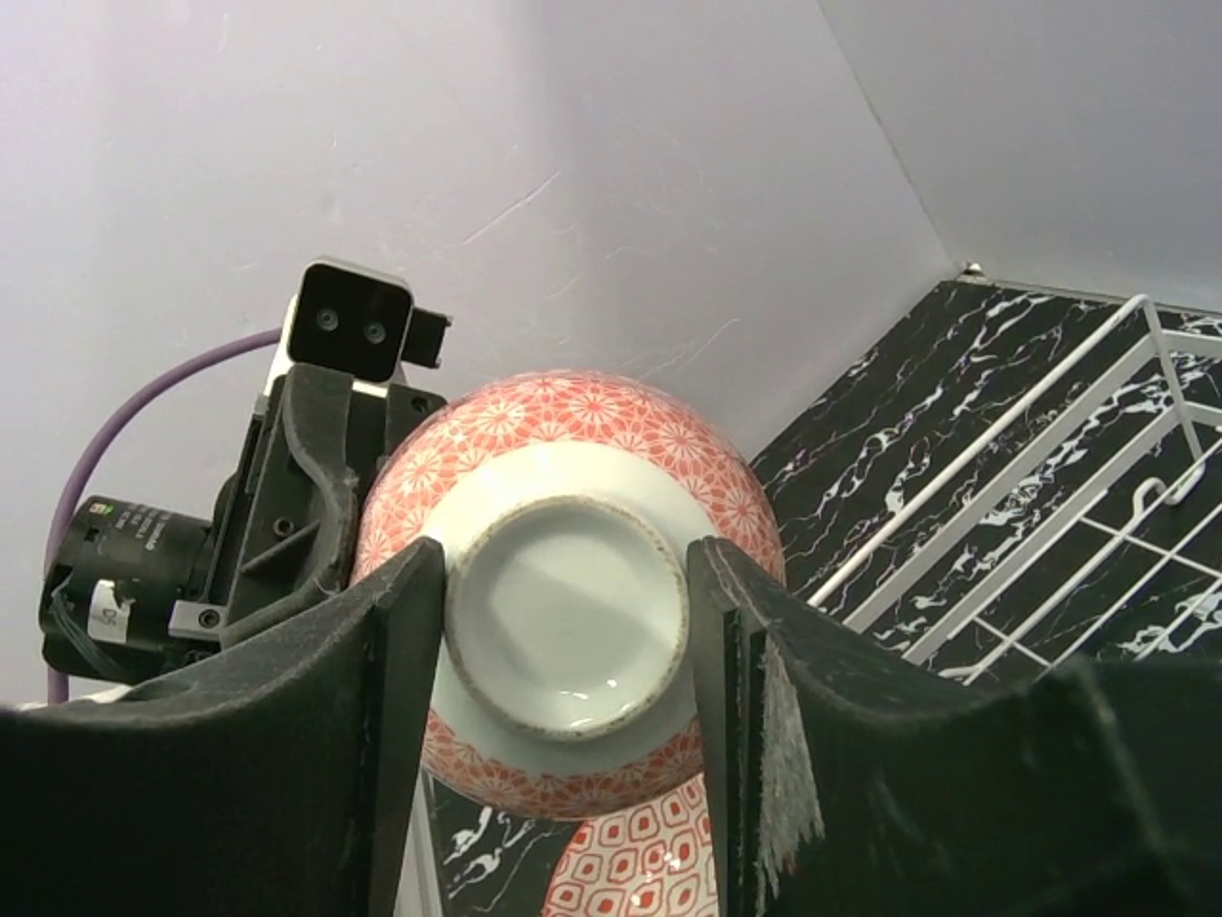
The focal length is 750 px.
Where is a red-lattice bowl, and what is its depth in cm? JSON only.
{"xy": [566, 488], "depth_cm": 15.6}
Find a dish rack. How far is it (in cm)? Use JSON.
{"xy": [1186, 415], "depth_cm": 41.9}
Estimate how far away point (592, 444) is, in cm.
16.4
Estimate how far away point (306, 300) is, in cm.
28.2
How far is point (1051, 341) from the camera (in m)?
0.60
